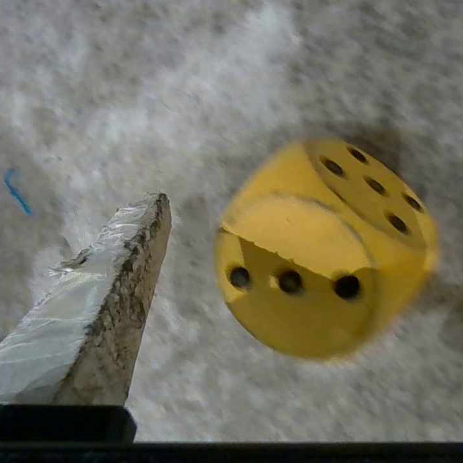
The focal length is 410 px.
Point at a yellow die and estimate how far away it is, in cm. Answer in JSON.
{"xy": [322, 248], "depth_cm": 9.5}
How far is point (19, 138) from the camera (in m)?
0.200
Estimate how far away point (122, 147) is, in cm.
17.4
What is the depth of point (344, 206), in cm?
9.3
